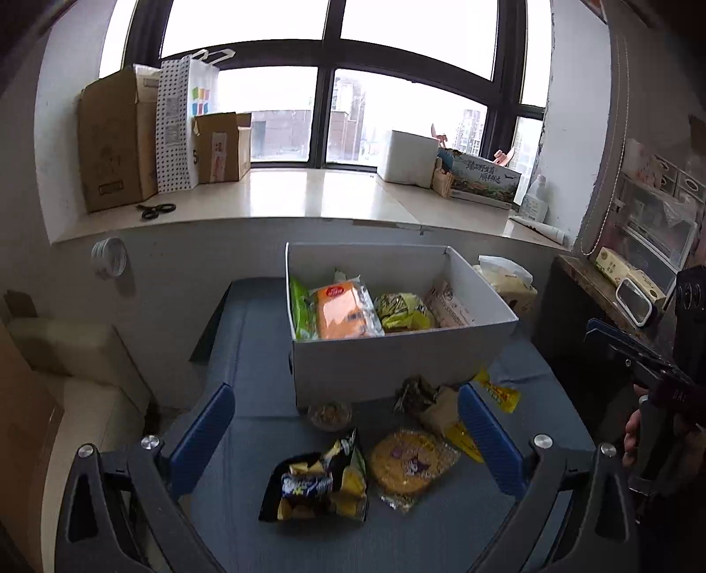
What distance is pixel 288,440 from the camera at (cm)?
Somewhere near 27.8 cm.
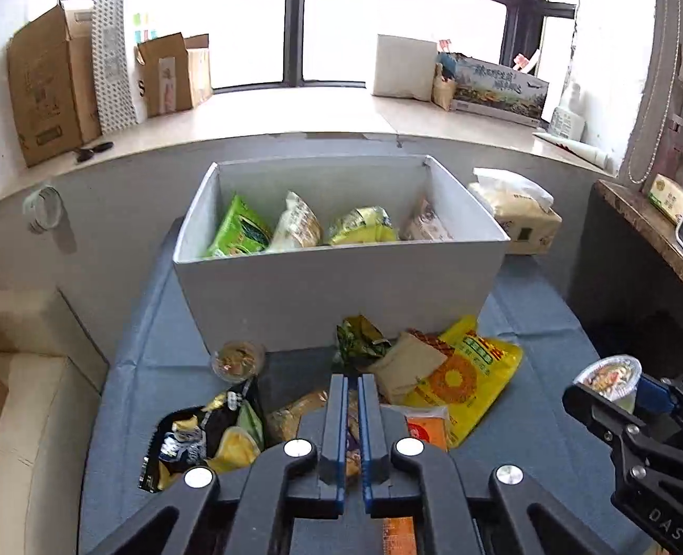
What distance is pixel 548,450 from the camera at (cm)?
Somewhere near 22.4 cm.
